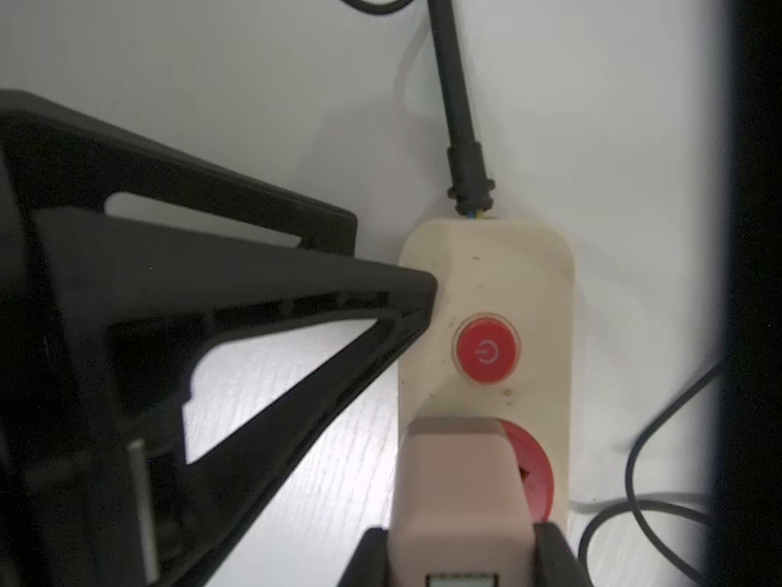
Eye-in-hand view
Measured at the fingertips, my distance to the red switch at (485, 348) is 5 cm.
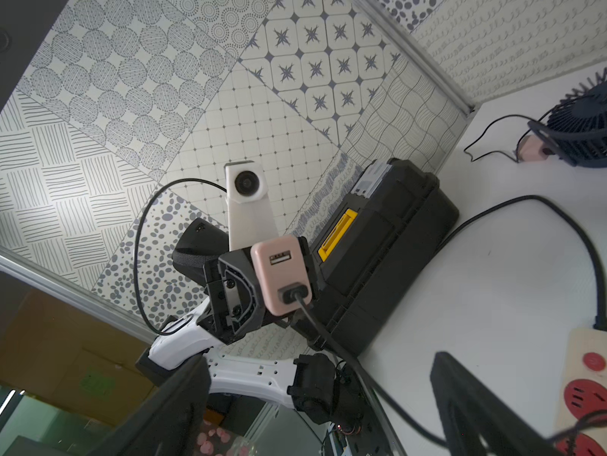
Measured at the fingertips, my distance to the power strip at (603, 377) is 32 cm.
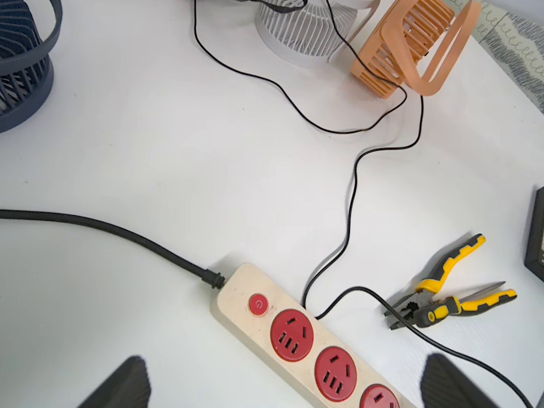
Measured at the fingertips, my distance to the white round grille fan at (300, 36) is 41 cm.
